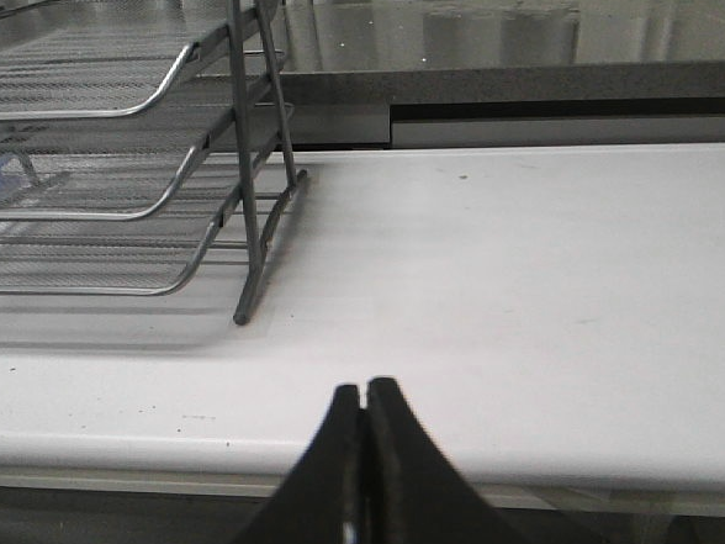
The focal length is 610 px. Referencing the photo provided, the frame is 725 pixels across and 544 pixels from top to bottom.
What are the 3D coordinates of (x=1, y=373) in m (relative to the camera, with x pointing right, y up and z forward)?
(-0.237, -0.066, 0.403)

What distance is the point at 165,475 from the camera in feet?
1.146

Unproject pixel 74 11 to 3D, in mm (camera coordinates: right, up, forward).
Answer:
(-303, 274, 639)

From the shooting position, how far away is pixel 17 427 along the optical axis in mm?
360

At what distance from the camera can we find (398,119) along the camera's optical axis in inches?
27.95

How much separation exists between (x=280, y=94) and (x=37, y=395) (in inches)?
12.70

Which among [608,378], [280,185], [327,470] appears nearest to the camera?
[327,470]

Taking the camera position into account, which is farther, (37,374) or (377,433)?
(37,374)

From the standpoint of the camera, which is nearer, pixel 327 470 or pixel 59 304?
pixel 327 470

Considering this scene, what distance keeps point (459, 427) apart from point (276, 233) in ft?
0.916

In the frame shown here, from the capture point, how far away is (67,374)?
0.398 meters

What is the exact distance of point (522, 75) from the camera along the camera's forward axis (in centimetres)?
66.3

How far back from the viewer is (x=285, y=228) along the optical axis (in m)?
0.563

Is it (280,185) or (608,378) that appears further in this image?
(280,185)

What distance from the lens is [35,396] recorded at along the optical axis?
0.382 meters

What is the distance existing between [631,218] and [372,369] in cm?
30.4

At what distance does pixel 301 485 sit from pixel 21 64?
552 mm

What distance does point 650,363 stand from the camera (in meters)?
0.383

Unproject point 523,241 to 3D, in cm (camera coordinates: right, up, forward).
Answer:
(13.8, 2.7, 52.3)

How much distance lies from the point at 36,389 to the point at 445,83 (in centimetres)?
50.2

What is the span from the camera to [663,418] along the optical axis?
34.4 cm

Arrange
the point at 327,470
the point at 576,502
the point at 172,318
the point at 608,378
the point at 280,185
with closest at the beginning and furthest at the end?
the point at 327,470
the point at 576,502
the point at 608,378
the point at 172,318
the point at 280,185

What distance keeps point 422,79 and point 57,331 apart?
1.478 ft
